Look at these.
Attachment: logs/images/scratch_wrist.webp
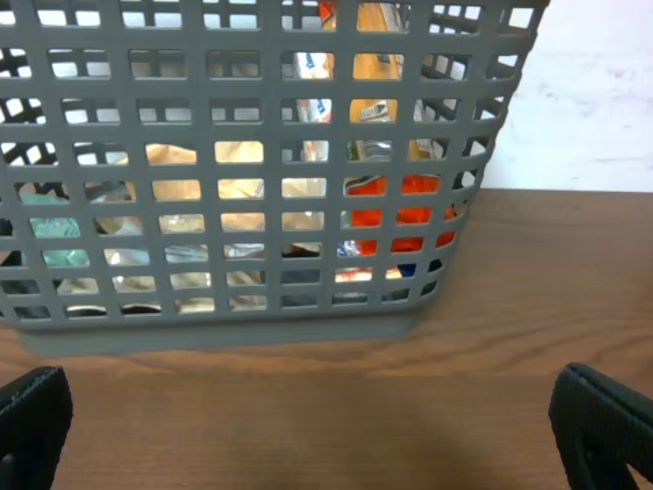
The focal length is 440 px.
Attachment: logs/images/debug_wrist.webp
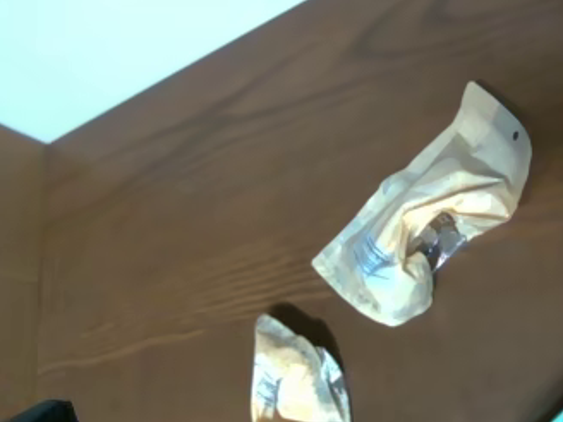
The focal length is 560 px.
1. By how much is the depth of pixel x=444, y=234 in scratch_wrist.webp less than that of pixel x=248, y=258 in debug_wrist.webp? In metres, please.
0.295 m.
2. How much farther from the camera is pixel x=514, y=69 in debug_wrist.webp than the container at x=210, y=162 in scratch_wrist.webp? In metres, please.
0.249 m.
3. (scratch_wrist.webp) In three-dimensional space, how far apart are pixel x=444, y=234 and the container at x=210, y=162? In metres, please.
0.163 m.
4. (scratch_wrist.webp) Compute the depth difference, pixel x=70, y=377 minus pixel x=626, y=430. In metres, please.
0.236 m.
